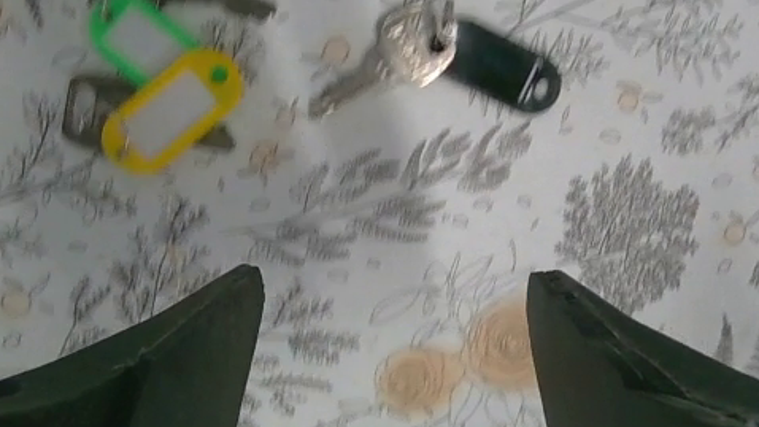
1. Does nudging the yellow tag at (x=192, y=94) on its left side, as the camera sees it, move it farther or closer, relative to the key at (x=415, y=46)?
closer
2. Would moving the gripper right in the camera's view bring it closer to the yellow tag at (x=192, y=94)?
no
